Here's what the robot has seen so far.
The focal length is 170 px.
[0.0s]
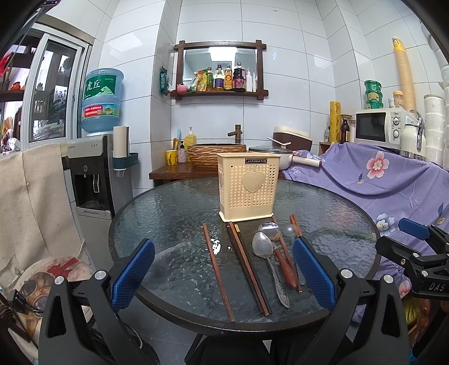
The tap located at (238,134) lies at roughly 126.5 cm from the camera.
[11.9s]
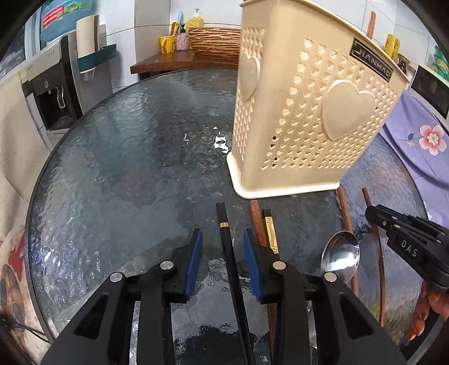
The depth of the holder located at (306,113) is 8.9 cm.
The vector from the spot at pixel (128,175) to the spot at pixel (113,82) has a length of 81.6 cm.
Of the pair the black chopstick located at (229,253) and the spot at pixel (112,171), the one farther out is the spot at pixel (112,171).
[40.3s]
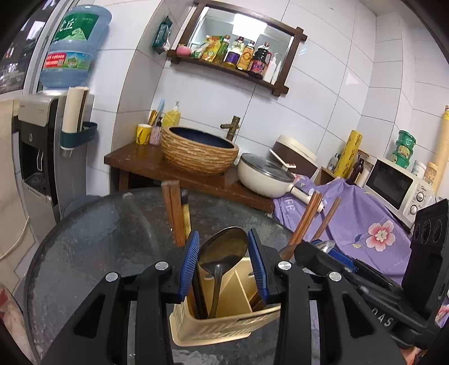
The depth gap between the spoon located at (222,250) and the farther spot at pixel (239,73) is 70.4 cm.
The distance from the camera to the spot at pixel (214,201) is 61.8 cm.
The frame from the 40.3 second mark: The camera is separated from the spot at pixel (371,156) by 85.4 cm.
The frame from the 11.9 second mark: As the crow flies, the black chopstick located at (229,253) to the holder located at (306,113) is 11.2 cm.
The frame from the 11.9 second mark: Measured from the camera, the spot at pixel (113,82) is 60.4 cm away.
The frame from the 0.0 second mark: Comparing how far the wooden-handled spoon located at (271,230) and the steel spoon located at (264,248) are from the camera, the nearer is the steel spoon.
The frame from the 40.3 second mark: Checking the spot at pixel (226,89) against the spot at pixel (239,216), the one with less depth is the spot at pixel (239,216).
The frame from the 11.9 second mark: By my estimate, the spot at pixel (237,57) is 53.2 cm from the camera.
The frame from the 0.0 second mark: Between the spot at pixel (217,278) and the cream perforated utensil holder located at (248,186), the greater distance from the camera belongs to the cream perforated utensil holder located at (248,186).
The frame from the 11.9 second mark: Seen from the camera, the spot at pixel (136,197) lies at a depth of 14.9 cm.
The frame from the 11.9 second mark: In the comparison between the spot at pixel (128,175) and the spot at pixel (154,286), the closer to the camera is the spot at pixel (154,286).
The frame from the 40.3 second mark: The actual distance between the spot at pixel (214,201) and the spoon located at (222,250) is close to 50.0 cm.
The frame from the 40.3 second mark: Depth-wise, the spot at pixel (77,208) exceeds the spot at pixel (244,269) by 12.4 cm.
